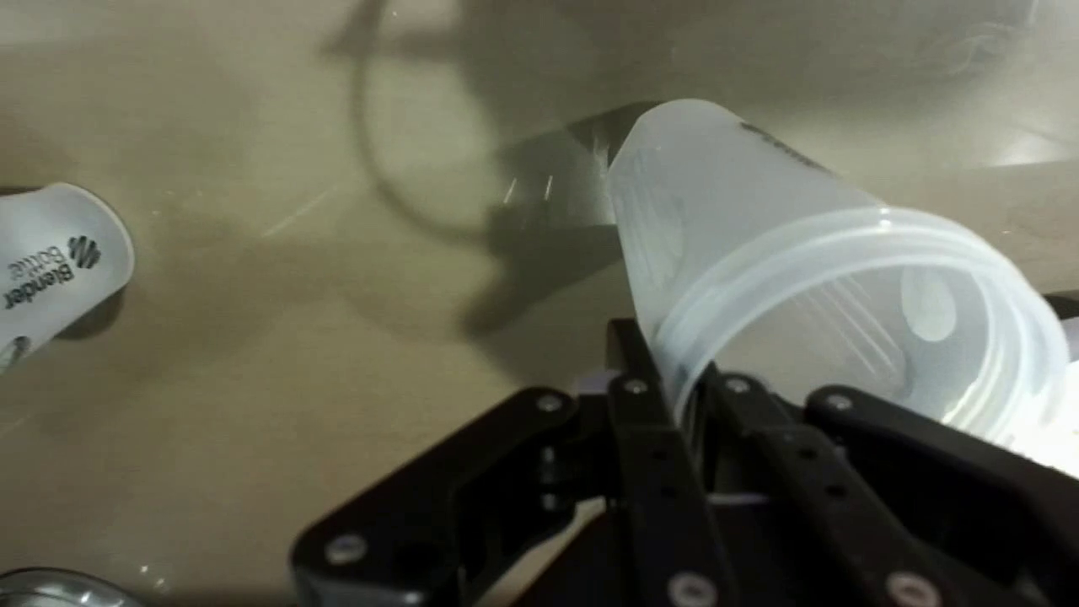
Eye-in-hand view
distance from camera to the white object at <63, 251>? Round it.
About 12 inches from the camera.
